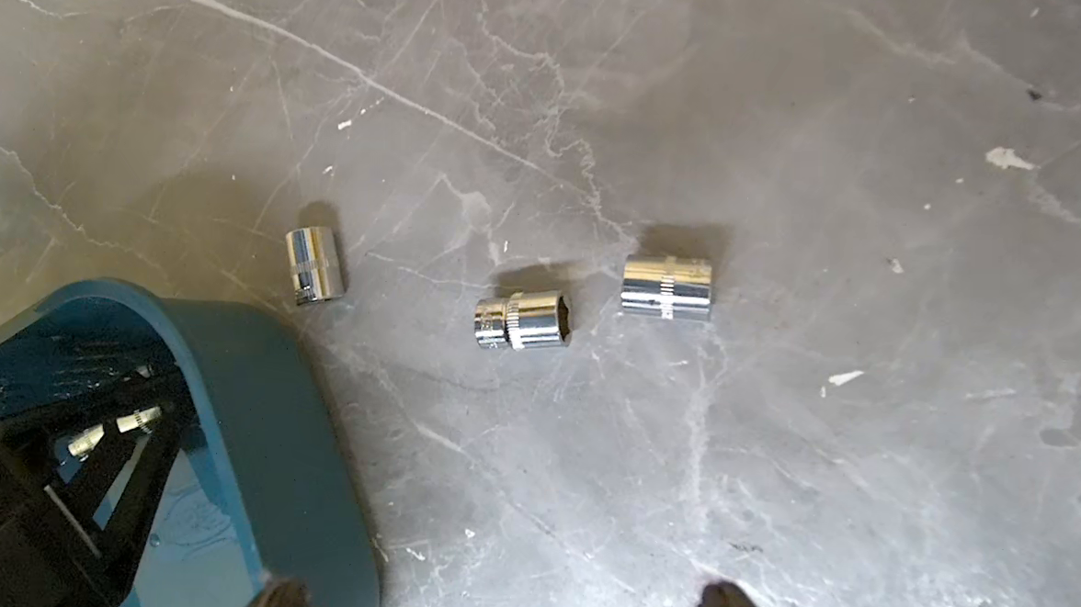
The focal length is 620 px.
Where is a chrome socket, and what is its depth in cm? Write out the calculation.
Location: (664, 280)
Opposite edges: (622, 286), (711, 289)
Apparent span = sqrt((711 - 622)**2 + (289 - 286)**2) = 89 px
True span ~ 2.5 cm
Depth = focal length * true span / apparent span = 620 * 2.5 / 89 = 17.4 cm
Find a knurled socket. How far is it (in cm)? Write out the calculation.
Location: (522, 319)
Opposite edges: (473, 322), (568, 318)
Apparent span = sqrt((568 - 473)**2 + (322 - 318)**2) = 95 px
True span ~ 3.1 cm
Depth = focal length * true span / apparent span = 620 * 3.1 / 95 = 20.2 cm
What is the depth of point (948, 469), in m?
0.168
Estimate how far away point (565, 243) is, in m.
0.208
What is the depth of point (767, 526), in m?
0.185
